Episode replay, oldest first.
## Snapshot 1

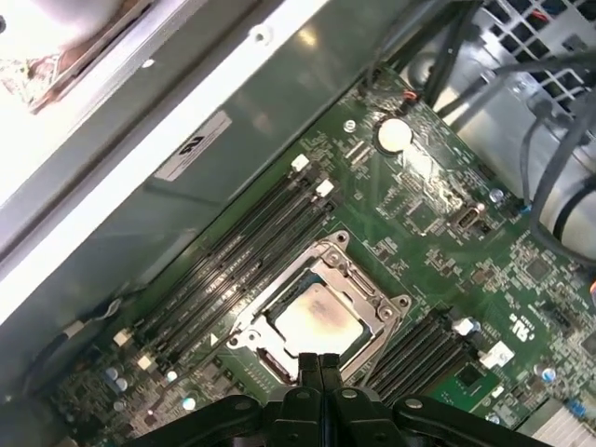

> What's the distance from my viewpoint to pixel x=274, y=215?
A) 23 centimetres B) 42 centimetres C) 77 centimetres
A
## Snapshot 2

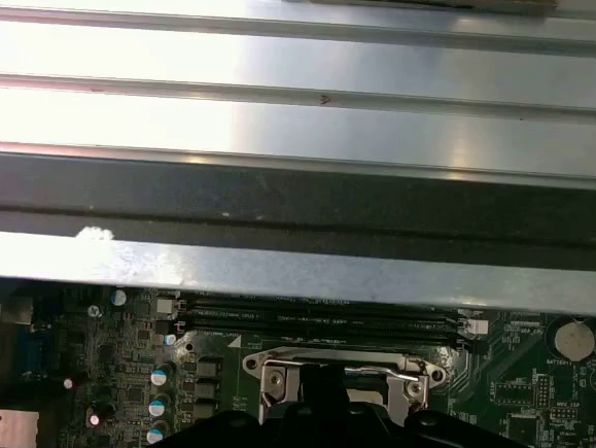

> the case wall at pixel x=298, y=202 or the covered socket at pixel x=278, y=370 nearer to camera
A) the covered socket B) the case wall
B
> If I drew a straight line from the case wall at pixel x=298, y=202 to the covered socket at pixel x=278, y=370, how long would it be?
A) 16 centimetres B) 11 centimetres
A
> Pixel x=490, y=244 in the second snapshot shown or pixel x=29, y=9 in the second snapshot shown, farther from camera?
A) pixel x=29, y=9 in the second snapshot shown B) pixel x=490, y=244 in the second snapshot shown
A
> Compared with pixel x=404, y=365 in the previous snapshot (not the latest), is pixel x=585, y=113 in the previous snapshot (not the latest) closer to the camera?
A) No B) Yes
B
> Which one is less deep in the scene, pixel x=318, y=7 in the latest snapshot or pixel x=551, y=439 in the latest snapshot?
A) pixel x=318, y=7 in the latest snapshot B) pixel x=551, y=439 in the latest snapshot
B
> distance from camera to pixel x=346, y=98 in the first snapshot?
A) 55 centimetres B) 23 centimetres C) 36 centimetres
B
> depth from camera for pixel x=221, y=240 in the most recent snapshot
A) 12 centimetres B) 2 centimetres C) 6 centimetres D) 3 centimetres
C
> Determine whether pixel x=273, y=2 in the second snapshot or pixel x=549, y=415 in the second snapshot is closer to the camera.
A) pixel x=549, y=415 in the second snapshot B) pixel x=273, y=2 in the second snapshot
A
